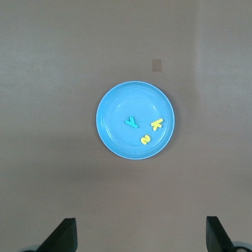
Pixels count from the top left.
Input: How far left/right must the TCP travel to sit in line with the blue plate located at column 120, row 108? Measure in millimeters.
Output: The TCP must translate sideways to align with the blue plate located at column 120, row 108, by 81mm left.
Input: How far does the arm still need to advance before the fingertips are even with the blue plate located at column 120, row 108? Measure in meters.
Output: The along-axis distance from the fingertips to the blue plate located at column 120, row 108 works out to 0.410m.
